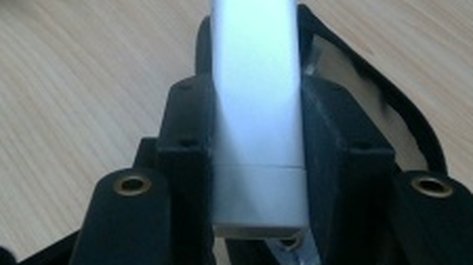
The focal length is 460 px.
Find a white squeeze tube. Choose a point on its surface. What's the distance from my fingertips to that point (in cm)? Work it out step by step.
Where the fingertips would meet: at (245, 120), depth ≈ 11.2 cm
White squeeze tube: at (261, 211), depth ≈ 8.8 cm
Ahead = object depth - fingertip depth = 8.8 - 11.2 = -2.4 cm
Right of the fingertips ≈ 0.1 cm
Down from the fingertips ≈ 1.6 cm
Straight-line distance = √(ahead² + right² + down²) = √((-2.4)² + 0.1² + 1.6²) = 2.9 cm
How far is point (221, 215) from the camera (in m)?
0.088
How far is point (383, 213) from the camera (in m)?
0.072
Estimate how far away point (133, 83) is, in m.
0.276
